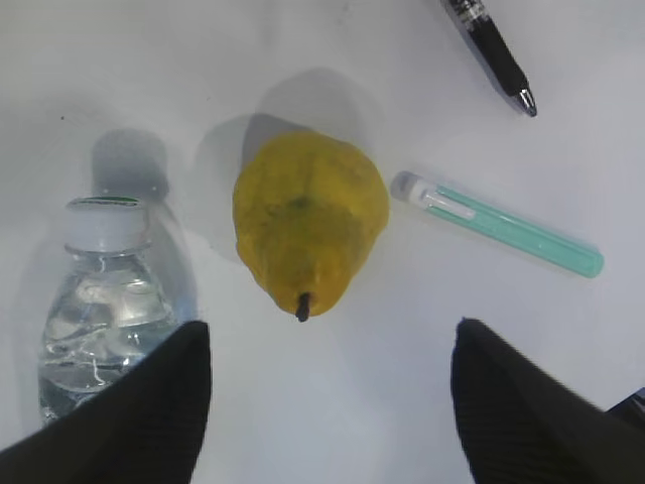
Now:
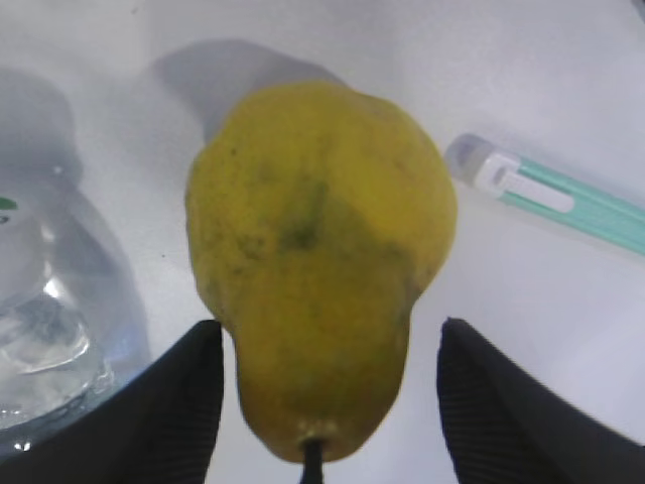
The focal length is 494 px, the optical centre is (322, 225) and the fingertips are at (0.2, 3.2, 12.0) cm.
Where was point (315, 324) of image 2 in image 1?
[306, 239]
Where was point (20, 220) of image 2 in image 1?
[142, 206]
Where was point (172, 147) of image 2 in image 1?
[223, 176]
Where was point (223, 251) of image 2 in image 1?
[256, 214]
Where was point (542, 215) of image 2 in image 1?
[456, 223]
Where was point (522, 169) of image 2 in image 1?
[438, 191]
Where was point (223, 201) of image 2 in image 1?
[256, 188]
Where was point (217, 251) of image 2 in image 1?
[252, 215]
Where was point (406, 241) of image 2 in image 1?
[357, 210]
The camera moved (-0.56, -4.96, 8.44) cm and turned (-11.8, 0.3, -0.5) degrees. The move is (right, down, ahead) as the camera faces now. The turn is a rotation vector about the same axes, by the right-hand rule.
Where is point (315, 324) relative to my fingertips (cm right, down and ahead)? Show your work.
In image 1: (306, 239)
Lens distortion: small
Without the rotation = (306, 239) rotated by (11.8, -0.3, 0.5) degrees = (303, 136)
Shift in y = 136 − 324 = -188 px
Pixels from centre = 136 − 225 = -89 px
Depth = (focal length × move down − pixels from centre × move ahead) ÷ shift = (494 × (-4.96) − (-89) × 8.44) ÷ (-188) = (-2450.24 − (-751.16)) ÷ (-188) = -1699.08 ÷ (-188) = 9.0 cm
Right of the camera = (x − centre x) × depth ÷ focal length = (315 − 322) × 9.0 ÷ 494 = -0.1 cm
Down from the camera = (y − centre y) × depth ÷ focal length = (324 − 225) × 9.0 ÷ 494 = 1.8 cm
From the fingertips = (right, down, depth) − fingertips = (-0.1, 1.8, 9.0) − (0.2, 3.2, 12.0) = (-0.3, -1.4, -3.0) cm
Would closing now pinch that exact spot? no
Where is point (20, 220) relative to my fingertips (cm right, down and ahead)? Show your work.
In image 1: (142, 206)
Lens distortion: small
Without the rotation = (142, 206) rotated by (11.8, -0.3, 0.5) degrees = (134, 100)
Shift in y = 100 − 220 = -120 px
Pixels from centre = 100 − 225 = -125 px
Depth = (focal length × move down − pixels from centre × move ahead) ÷ shift = (494 × (-4.96) − (-125) × 8.44) ÷ (-120) = (-2450.24 − (-1055)) ÷ (-120) = -1395.24 ÷ (-120) = 11.6 cm
Right of the camera = (x − centre x) × depth ÷ focal length = (20 − 322) × 11.6 ÷ 494 = -7.1 cm
Down from the camera = (y − centre y) × depth ÷ focal length = (220 − 225) × 11.6 ÷ 494 = -0.1 cm
From the fingertips = (right, down, depth) − fingertips = (-7.1, -0.1, 11.6) − (0.2, 3.2, 12.0) = (-7.3, -3.3, -0.4) cm
Would closing now pinch that exact spot? no
